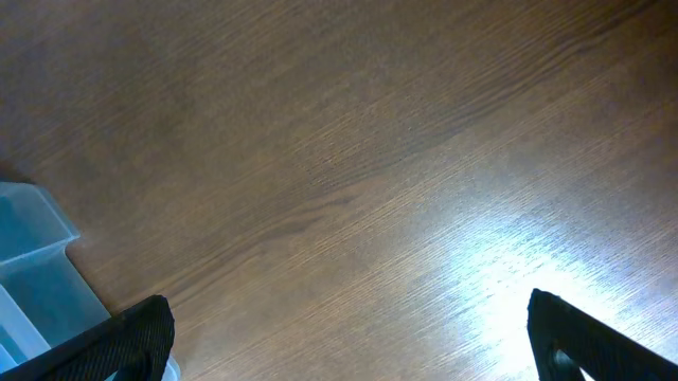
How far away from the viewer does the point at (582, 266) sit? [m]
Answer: 0.331 m
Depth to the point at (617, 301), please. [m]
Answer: 0.334 m
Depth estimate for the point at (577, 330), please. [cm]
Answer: 7.4 cm
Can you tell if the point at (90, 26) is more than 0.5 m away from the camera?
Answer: no
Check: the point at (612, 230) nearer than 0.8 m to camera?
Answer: yes
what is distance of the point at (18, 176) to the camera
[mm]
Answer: 320 mm
